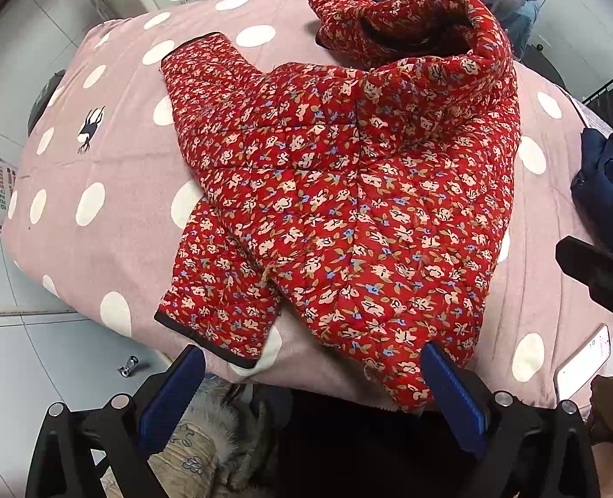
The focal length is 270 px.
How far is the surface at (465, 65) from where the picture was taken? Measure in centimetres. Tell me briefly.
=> Close to 11.5 cm.
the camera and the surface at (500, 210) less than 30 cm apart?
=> yes
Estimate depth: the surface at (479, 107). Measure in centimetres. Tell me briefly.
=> Close to 18.9 cm.
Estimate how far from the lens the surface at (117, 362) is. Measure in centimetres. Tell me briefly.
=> 56.8 cm.
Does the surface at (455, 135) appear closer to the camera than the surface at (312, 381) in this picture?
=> yes
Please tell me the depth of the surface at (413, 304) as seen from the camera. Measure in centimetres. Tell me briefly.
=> Roughly 17.6 cm from the viewpoint.
